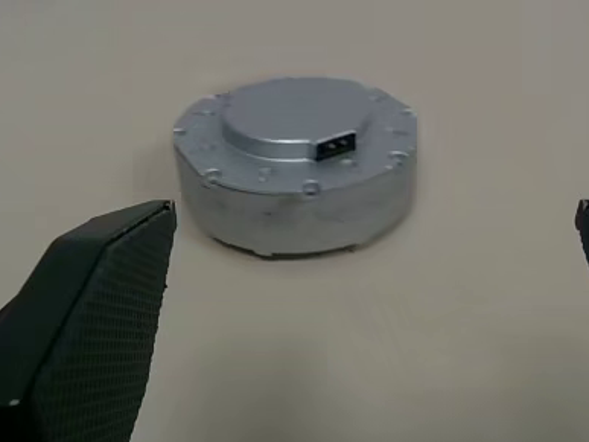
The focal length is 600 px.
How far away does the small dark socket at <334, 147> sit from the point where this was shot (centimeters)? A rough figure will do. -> 19 centimeters.
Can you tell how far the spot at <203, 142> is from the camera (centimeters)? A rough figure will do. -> 21 centimeters.
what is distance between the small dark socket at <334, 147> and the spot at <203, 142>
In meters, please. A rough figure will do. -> 0.05 meters.
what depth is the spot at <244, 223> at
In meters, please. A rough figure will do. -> 0.19 meters.
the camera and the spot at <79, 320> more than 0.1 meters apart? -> No.
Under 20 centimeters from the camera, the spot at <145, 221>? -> Yes.
